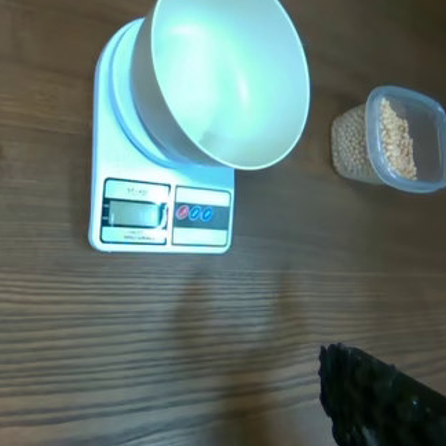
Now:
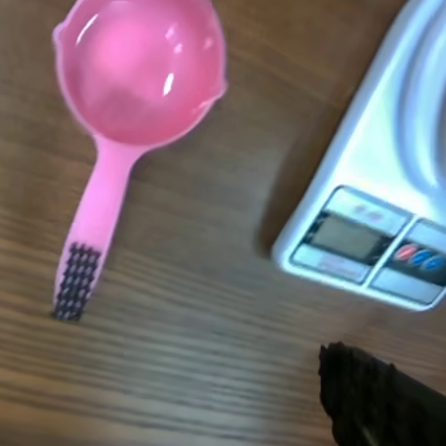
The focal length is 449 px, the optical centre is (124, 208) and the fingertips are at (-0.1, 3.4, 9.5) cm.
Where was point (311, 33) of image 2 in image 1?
[47, 98]
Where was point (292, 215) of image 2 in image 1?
[90, 210]
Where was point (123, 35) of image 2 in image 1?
out of view
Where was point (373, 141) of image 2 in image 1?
[115, 144]
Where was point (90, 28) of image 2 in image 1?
out of view
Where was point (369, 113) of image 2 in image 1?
[102, 129]
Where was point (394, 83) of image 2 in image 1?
[108, 108]
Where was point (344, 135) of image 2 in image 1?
[95, 147]
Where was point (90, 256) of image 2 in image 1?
out of view
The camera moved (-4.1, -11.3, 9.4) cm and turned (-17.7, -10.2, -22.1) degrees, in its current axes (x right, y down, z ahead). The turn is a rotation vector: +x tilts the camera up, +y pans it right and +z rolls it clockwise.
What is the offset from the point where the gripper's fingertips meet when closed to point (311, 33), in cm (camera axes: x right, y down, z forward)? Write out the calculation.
In image 1: (47, 98)
Lens distortion: small
Without the rotation = (47, 98) rotated by (17.7, 10.2, 22.1) degrees = (204, -71)
Shift in x = 204 - 311 = -107 px
Pixels from centre = 204 - 124 = 80 px
Depth = (focal length * move right - pixels from centre * move ahead) / shift = (449 * (-4.1) - 80 * 9.4) / (-107) = (-1840.9 - 752) / (-107) = -2592.9 / (-107) = 24.2 cm
Right of the camera = (x - centre x) * depth / focal length = (311 - 124) * 24.2 / 449 = 10.1 cm
Down from the camera = (y - centre y) * depth / focal length = (33 - 208) * 24.2 / 449 = -9.4 cm
Offset = (right, down, depth) - fingertips = (10.1, -9.4, 24.2) - (-0.1, 3.4, 9.5) = (10.2, -12.8, 14.7) cm
Would the fingertips close on that exact spot? no
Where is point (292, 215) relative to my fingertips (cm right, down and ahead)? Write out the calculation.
In image 1: (90, 210)
Lens distortion: small
Without the rotation = (90, 210) rotated by (17.7, 10.2, 22.1) degrees = (199, 72)
Shift in y = 72 - 215 = -143 px
Pixels from centre = 72 - 208 = -136 px
Depth = (focal length * move down - pixels from centre * move ahead) / shift = (449 * (-11.3) - (-136) * 9.4) / (-143) = (-5073.7 - (-1278.4)) / (-143) = -3795.3 / (-143) = 26.5 cm
Right of the camera = (x - centre x) * depth / focal length = (292 - 124) * 26.5 / 449 = 9.9 cm
Down from the camera = (y - centre y) * depth / focal length = (215 - 208) * 26.5 / 449 = 0.4 cm
Offset = (right, down, depth) - fingertips = (9.9, 0.4, 26.5) - (-0.1, 3.4, 9.5) = (10.0, -3.0, 17.0) cm
Would the fingertips close on that exact spot? no
